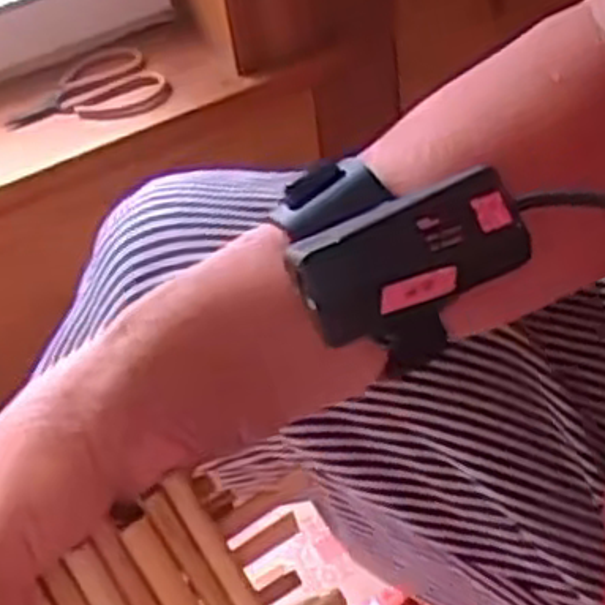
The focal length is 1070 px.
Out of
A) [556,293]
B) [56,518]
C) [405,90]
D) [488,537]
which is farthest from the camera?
[405,90]

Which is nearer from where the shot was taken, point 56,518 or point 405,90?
point 56,518

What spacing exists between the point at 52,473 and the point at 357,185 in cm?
13.4

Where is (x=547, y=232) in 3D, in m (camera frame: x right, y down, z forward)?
(0.085, -0.024, 0.366)

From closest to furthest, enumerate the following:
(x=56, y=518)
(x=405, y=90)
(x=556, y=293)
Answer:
(x=56, y=518), (x=556, y=293), (x=405, y=90)

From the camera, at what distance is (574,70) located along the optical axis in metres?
0.361

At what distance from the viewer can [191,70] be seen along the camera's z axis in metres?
0.902

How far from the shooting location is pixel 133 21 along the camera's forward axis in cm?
94.3

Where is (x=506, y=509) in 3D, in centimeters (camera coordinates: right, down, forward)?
(8.2, 8.4, 42.6)

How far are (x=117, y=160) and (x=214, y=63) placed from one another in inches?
5.11

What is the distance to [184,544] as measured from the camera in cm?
34.6

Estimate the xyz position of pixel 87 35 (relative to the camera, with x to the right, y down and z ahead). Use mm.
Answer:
(-179, -224, 916)

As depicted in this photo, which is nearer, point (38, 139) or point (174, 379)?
point (174, 379)

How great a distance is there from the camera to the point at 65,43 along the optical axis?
90.8 cm

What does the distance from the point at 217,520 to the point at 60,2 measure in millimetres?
654

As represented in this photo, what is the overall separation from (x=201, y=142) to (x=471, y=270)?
0.626 meters

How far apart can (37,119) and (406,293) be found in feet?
2.071

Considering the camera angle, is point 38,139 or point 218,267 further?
point 38,139

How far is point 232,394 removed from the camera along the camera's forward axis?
34.8cm

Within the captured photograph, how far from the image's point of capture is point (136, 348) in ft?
1.098

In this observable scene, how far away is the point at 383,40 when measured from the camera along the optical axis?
94.6 centimetres

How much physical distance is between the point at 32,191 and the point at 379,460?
483 millimetres

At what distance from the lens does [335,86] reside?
95.1 cm
